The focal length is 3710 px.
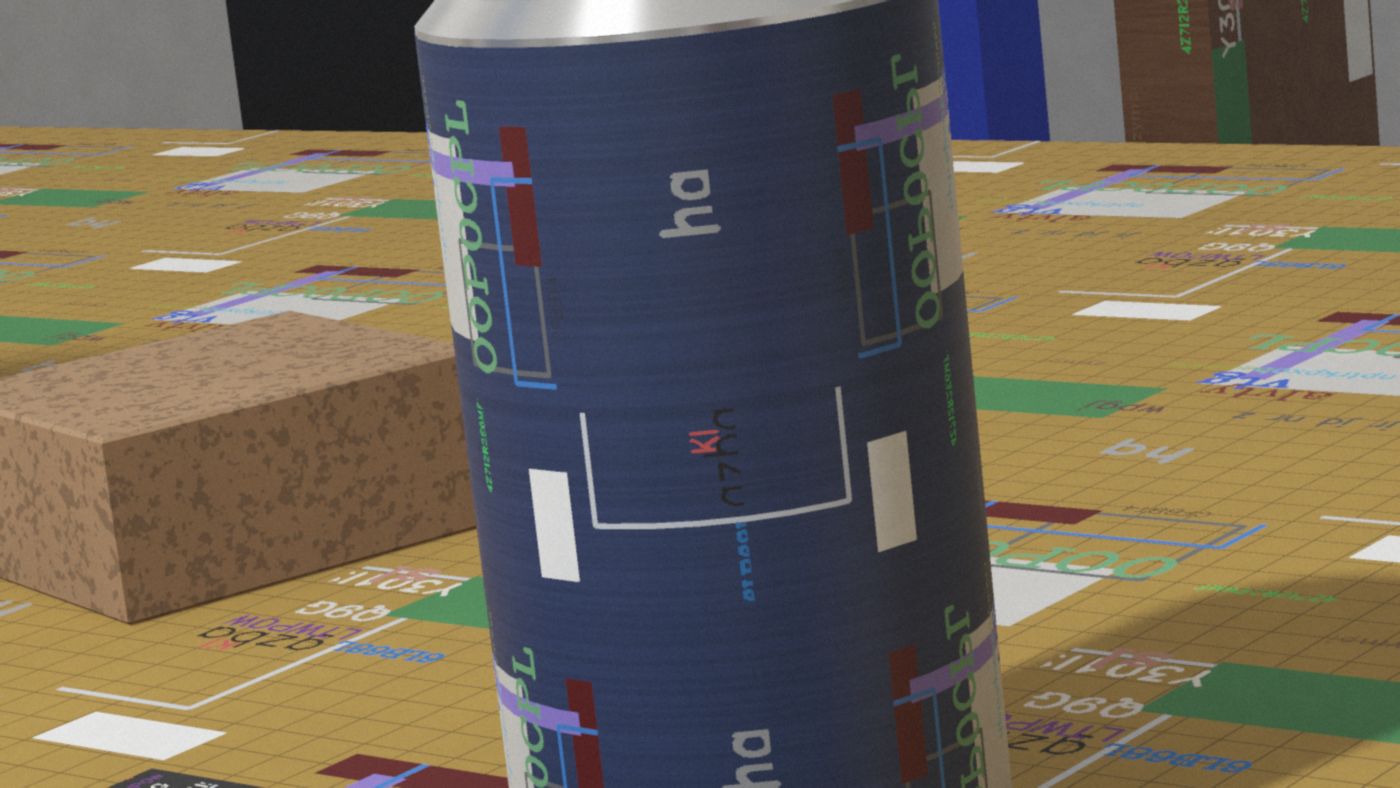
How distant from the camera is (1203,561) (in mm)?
619

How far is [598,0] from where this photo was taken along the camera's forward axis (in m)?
0.441

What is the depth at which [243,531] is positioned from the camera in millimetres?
663

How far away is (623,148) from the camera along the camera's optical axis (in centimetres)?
44.1

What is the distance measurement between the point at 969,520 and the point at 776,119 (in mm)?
62

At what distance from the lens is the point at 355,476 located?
67.5 centimetres

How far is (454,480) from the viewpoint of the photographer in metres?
0.688

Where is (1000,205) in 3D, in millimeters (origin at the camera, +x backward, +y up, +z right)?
(-964, 49, 78)

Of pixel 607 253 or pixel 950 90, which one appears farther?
pixel 950 90

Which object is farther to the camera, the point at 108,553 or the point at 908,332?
the point at 108,553

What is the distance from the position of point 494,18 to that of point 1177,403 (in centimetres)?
31.0

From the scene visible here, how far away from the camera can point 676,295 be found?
1.456 ft

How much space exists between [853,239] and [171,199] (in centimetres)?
70.2

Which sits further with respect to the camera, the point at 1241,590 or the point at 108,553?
the point at 108,553

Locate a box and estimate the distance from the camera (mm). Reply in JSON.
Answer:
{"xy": [228, 462], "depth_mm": 660}

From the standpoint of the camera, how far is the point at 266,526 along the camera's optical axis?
2.184 ft

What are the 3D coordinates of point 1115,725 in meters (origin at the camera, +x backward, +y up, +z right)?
(-0.540, -0.048, 0.061)

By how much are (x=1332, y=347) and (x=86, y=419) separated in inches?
10.26
